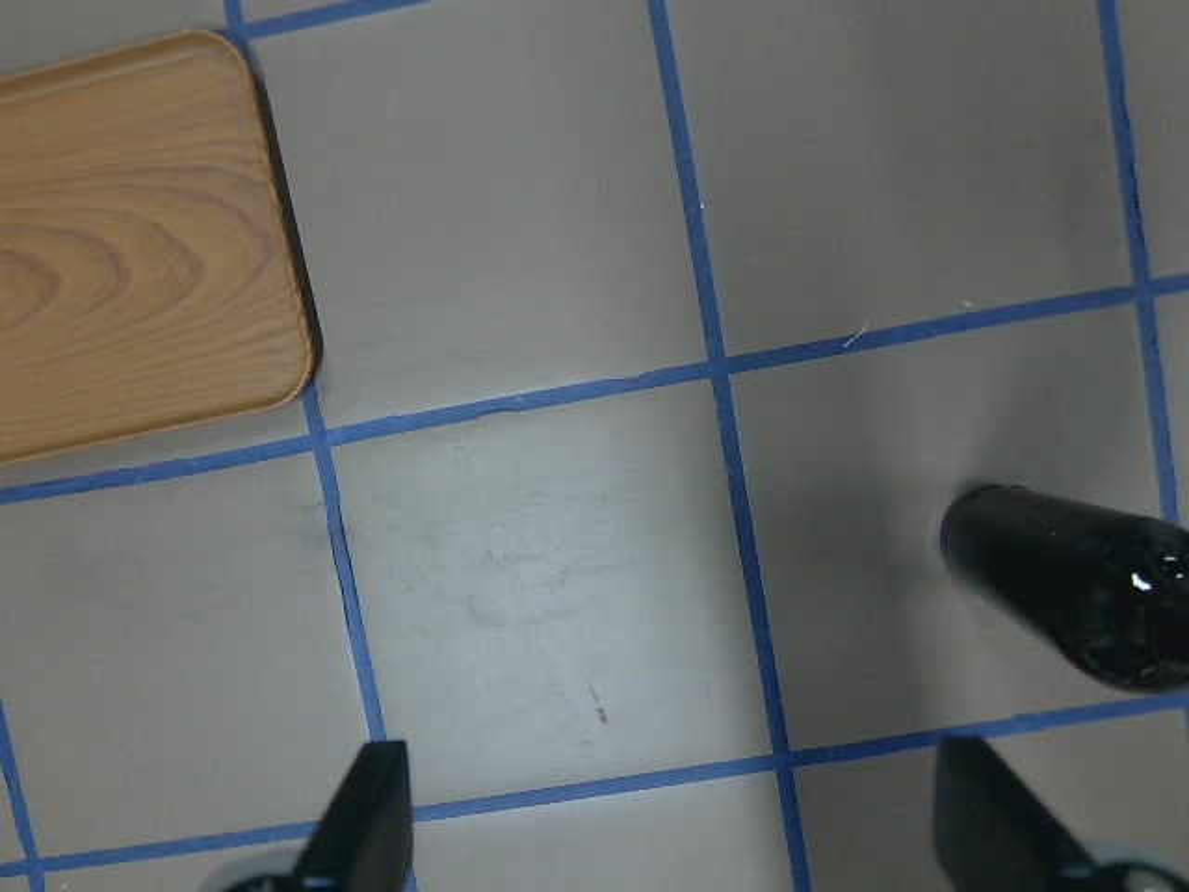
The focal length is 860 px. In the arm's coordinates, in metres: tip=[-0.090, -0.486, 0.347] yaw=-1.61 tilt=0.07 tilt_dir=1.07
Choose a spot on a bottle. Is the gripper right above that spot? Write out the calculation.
Bottle: at (1097, 577)
Going straight down, the gripper lands at: (659, 502)
Error right in the picture ≈ 0.173 m
Error up in the picture ≈ -0.007 m
Picture right, in the arm's axes = (cos(yaw), sin(yaw)) = (cos(-1.61), sin(-1.61)) = (-0.039, -0.999)
Picture up, in the arm's axes = (-sin(yaw), cos(yaw)) = (0.999, -0.039)
Move = error right × picture right + error up × picture up = 0.173 × (-0.039, -0.999) + (-0.007) × (0.999, -0.039) = (-0.014, -0.173) m
Goal = tip + move = (-0.090, -0.486) + (-0.014, -0.173) = (-0.104, -0.659) m
Distance to move = √((-0.014)² + (-0.173)²) = 0.174 m
Lined up (within 0.02 m)? 0.174 ≥ 0.02, so no
